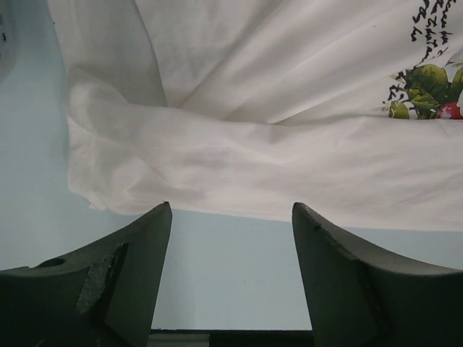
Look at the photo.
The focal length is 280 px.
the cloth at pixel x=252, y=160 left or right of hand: right
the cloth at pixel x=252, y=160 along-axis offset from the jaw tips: 0.077 m
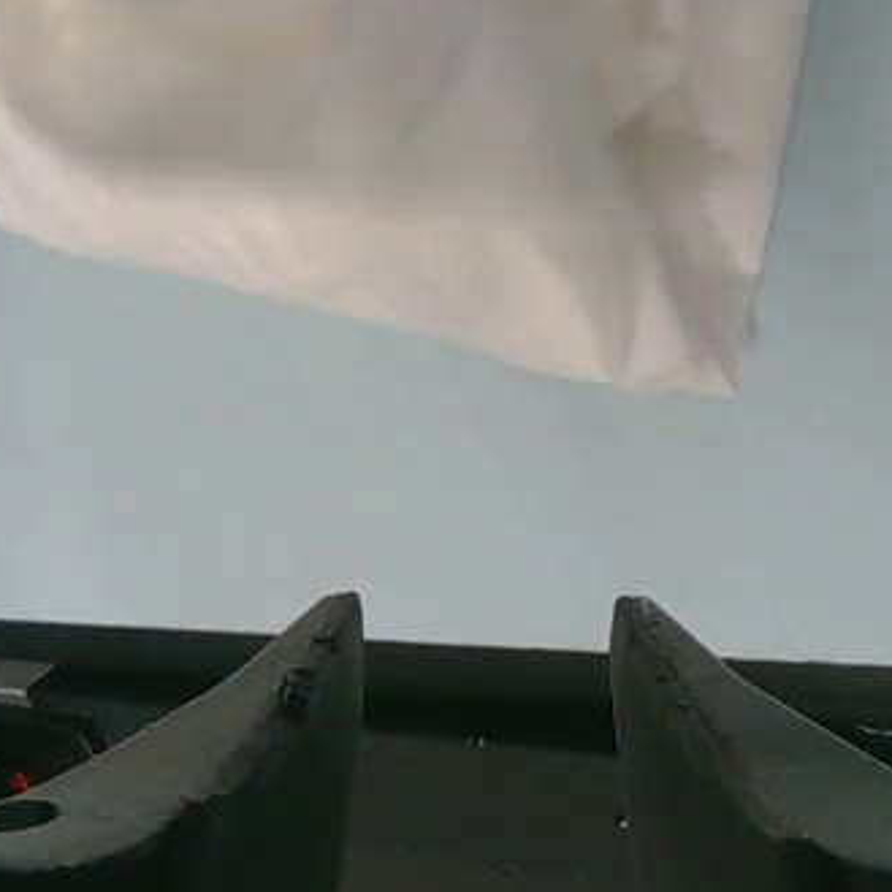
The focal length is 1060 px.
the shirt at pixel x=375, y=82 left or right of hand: left
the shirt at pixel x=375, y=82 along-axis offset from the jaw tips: 0.116 m
